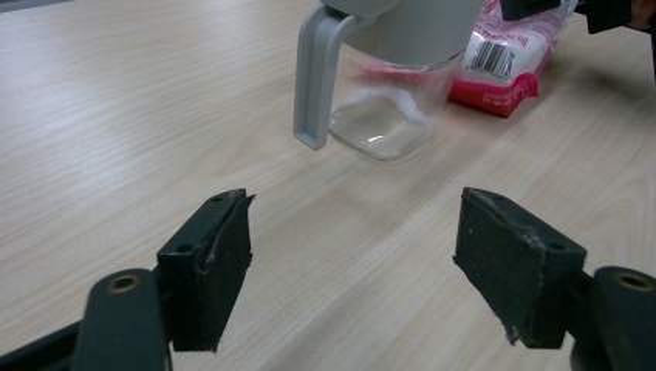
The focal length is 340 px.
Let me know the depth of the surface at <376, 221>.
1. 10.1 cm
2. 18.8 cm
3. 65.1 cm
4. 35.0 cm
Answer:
2
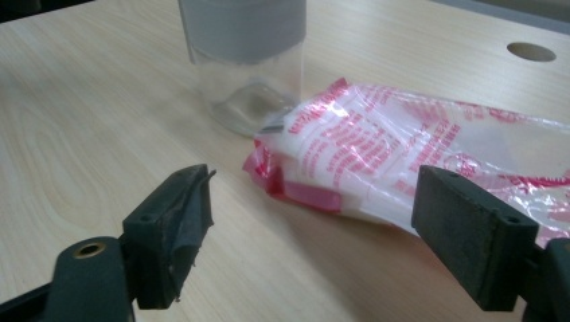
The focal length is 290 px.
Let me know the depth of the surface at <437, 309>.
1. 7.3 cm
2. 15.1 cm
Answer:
2
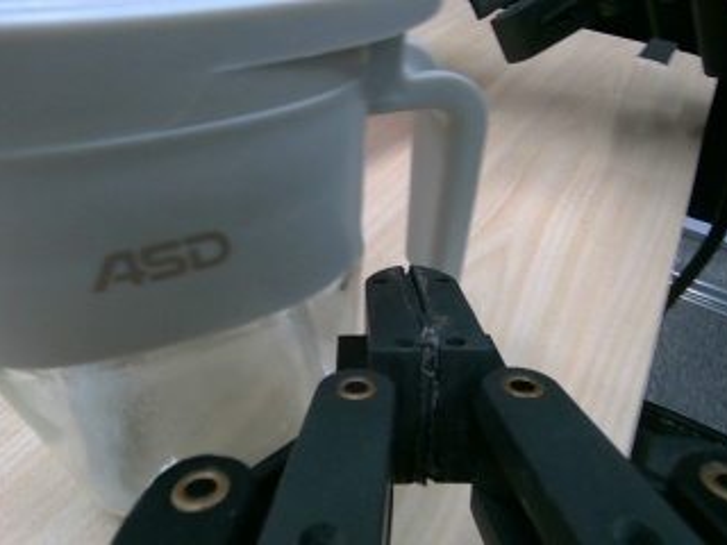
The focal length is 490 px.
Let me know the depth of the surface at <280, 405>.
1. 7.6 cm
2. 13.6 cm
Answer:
2
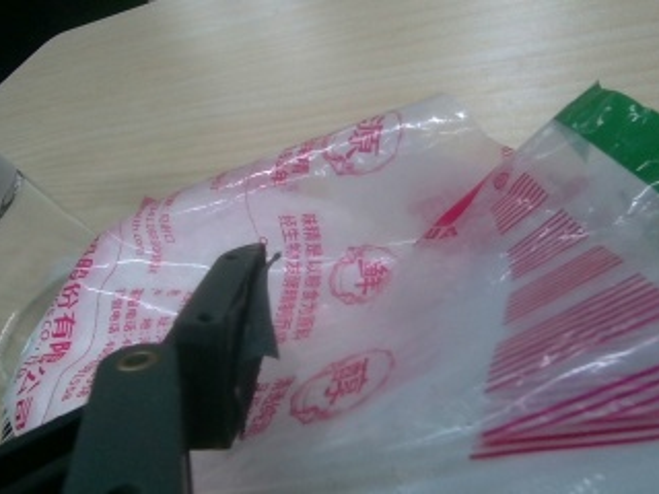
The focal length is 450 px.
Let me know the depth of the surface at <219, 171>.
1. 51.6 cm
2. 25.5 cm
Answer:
2
